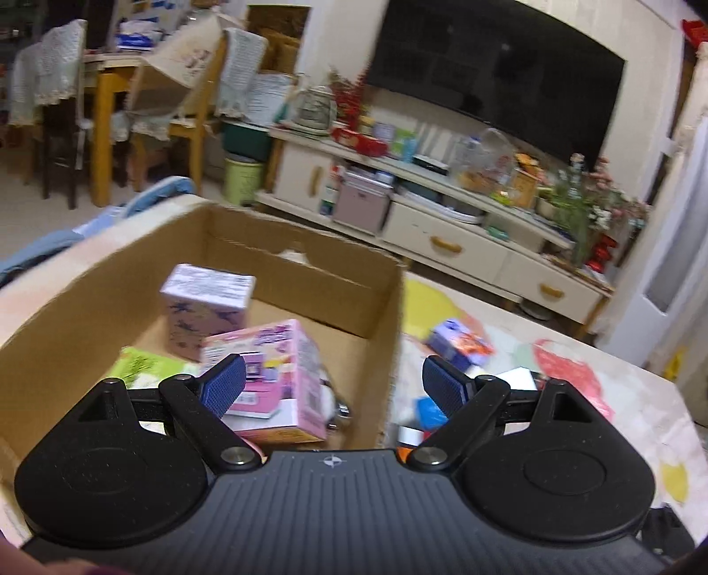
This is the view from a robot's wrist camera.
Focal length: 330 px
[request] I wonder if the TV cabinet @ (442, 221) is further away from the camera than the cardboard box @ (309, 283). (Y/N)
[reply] Y
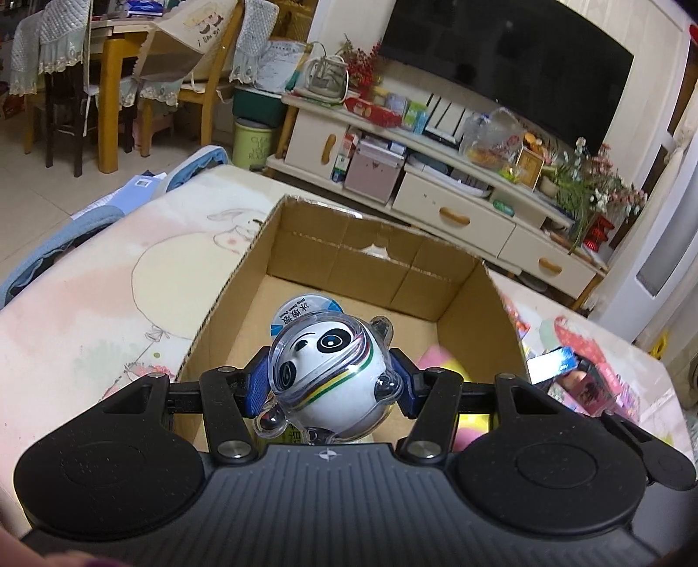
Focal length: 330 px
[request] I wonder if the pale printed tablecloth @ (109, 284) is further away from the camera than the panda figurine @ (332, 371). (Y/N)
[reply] Y
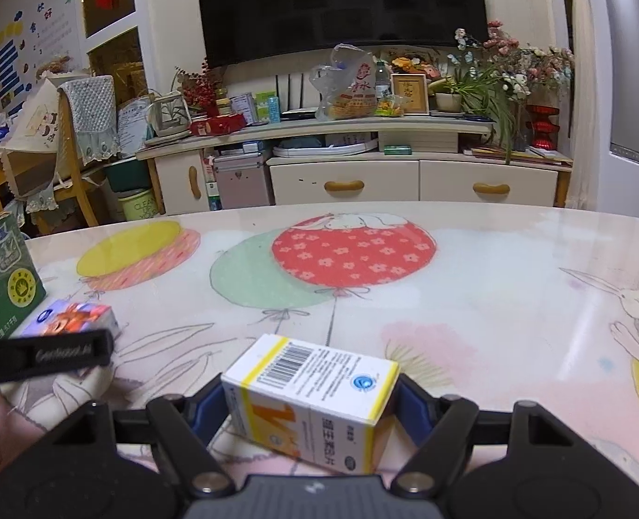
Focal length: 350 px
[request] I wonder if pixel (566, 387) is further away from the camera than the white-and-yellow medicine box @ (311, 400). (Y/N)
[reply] Y
